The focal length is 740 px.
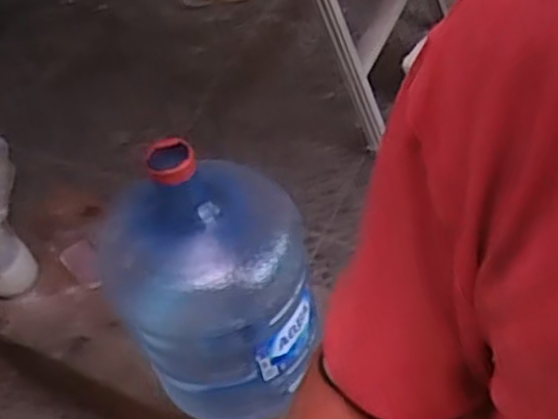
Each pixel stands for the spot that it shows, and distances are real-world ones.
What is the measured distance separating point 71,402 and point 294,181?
699mm

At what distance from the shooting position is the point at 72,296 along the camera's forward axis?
1.370 meters

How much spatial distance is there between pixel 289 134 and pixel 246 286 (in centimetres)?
107.6

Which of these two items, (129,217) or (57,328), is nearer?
(129,217)

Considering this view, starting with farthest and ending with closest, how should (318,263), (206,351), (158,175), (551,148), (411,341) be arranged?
1. (318,263)
2. (206,351)
3. (158,175)
4. (411,341)
5. (551,148)

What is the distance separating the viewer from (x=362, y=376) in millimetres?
389

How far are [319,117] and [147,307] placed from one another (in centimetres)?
113.6

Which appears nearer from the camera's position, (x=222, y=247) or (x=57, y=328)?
(x=222, y=247)

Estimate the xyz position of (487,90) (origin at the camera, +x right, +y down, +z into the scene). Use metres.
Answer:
(0.066, -0.038, 0.231)

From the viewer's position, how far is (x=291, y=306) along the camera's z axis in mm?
992

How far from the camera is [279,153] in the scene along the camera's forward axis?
1898mm

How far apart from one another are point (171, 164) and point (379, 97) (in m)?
1.099

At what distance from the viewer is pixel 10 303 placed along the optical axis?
1.366 meters

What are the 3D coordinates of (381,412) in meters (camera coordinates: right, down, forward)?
(0.056, 0.111, 0.398)

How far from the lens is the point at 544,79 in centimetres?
21.3

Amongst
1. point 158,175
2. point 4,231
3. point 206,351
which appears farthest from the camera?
point 4,231

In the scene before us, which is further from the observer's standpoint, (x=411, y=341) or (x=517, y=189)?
(x=411, y=341)

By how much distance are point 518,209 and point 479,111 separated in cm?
3.4

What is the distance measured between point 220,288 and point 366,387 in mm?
509

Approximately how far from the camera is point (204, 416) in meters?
1.108

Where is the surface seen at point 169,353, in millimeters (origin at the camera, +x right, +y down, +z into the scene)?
(-139, 185, 969)

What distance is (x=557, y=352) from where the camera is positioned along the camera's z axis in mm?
232

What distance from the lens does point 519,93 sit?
0.722 feet
